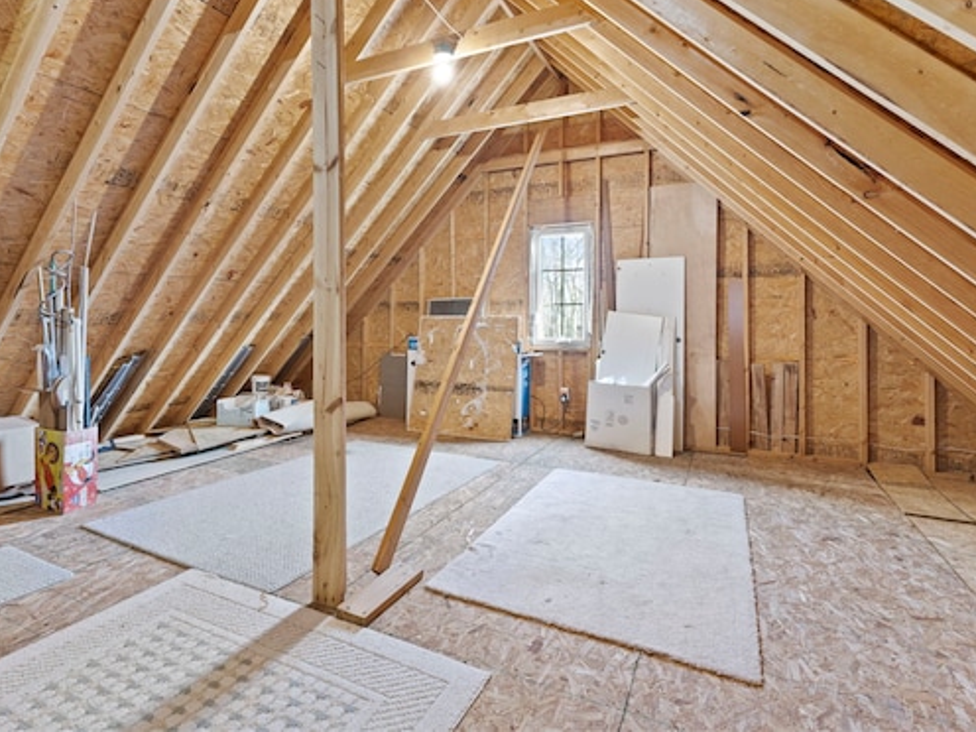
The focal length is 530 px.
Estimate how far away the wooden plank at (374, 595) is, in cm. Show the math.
Endpoints: (346, 621), (411, 566)
Actual span ≈ 37.2 cm
Span in the image = √((411 − 346)² + (621 − 566)²) = 85 px
Distance from the camera = focal length × actual span / span in the image = 530 × 37.2 / 85 = 232.0 cm
